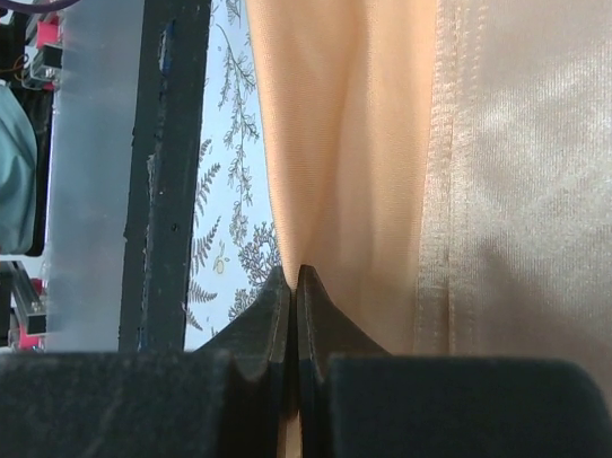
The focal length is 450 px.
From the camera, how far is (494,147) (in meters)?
0.121

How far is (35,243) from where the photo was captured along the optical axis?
890mm

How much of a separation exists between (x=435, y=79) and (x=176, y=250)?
212 mm

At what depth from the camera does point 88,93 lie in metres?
0.506

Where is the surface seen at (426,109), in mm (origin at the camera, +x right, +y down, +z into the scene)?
(36, -36, 134)

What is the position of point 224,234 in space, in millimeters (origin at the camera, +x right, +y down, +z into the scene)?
(-45, 3, 242)

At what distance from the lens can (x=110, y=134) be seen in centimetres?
42.6

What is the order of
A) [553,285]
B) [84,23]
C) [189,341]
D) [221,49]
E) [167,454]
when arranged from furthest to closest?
[84,23] → [189,341] → [221,49] → [553,285] → [167,454]

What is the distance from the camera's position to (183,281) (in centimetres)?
28.2

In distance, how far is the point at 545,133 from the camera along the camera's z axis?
111mm

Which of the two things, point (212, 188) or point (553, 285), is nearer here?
point (553, 285)

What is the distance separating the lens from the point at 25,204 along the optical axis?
2.840 ft

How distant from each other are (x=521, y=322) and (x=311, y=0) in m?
0.114

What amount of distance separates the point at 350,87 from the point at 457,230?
0.059 m

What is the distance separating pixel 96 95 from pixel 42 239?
548 millimetres

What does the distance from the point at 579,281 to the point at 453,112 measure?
0.056 m

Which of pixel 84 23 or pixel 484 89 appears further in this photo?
pixel 84 23

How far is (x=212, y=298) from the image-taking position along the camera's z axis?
25.1 centimetres

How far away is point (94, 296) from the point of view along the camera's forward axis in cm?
46.0

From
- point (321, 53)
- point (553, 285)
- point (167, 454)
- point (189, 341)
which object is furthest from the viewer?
point (189, 341)

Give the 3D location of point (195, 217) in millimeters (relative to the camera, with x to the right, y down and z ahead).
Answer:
(-67, -7, 270)

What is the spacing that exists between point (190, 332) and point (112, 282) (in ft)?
0.572
